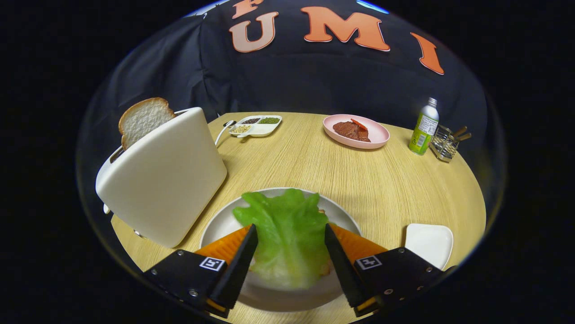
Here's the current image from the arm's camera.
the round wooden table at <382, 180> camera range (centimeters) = 26.4
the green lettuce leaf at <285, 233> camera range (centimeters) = 13.7
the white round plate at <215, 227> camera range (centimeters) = 16.8
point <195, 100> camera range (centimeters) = 67.8
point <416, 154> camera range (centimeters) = 33.0
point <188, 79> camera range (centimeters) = 56.4
